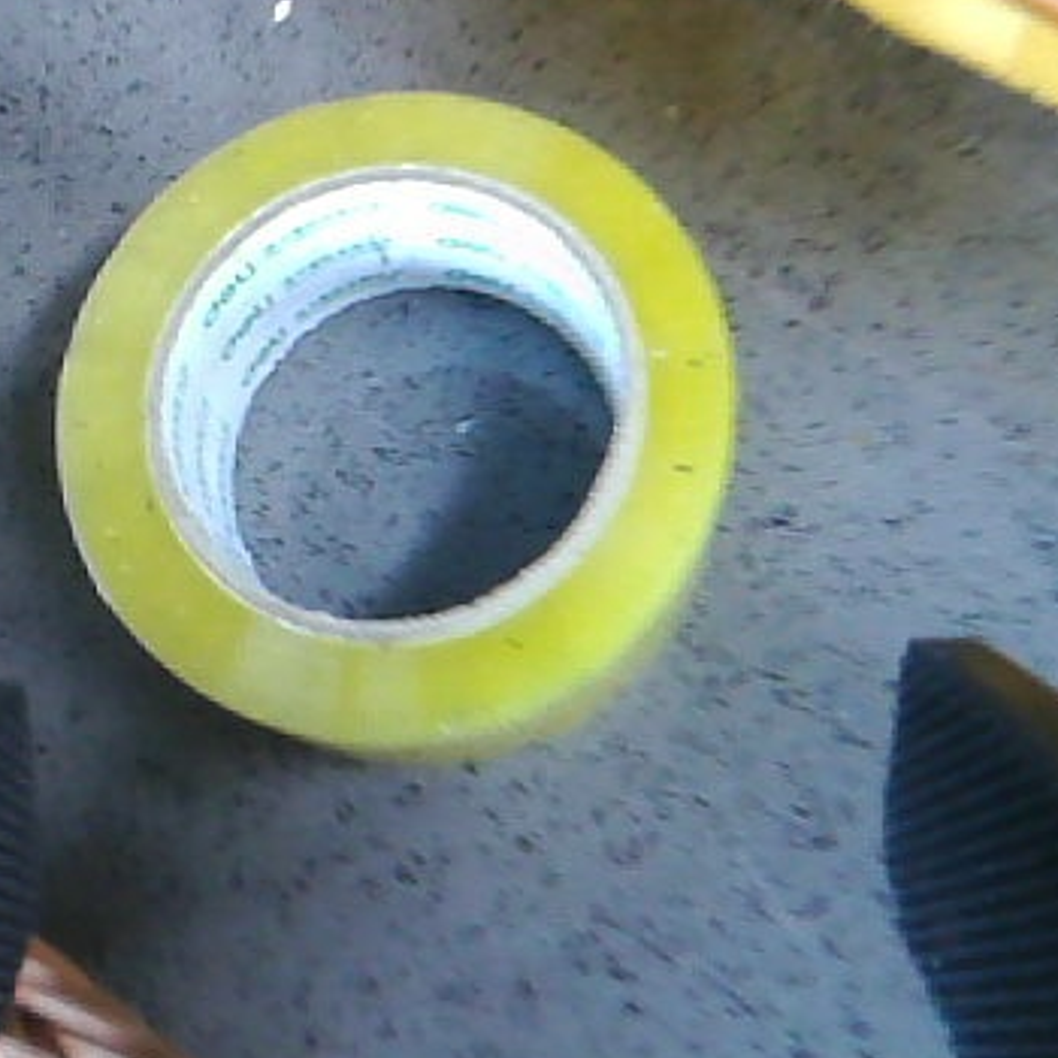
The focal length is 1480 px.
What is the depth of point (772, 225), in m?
0.301
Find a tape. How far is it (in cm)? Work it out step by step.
Position in the image: (340, 204)
Edges: (83, 315), (711, 524)
Apparent span = √((711 - 83)² + (524 - 315)²) = 662 px
Real span ≈ 11.3 cm
Distance from the camera = focal length × real span / apparent span = 1480 × 11.3 / 662 = 25.3 cm
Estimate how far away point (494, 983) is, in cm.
25.7
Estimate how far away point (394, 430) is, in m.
0.295
